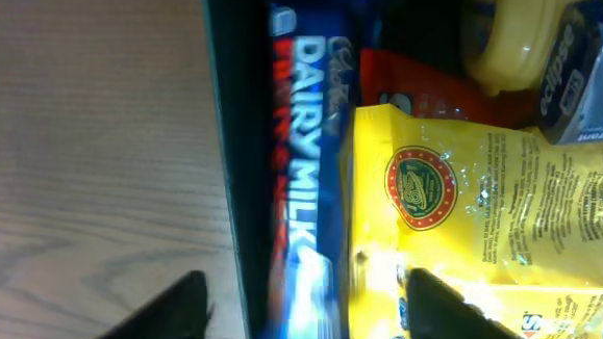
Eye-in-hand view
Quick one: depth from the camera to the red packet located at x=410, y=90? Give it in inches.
Depth: 5.5 in.
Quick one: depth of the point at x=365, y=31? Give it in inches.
Depth: 5.4 in.
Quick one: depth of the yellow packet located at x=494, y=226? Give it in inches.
Depth: 4.3 in.
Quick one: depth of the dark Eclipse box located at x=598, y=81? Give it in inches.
Depth: 3.4 in.
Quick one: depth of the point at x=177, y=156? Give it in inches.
Depth: 7.9 in.
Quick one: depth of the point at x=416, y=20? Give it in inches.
Depth: 6.2 in.
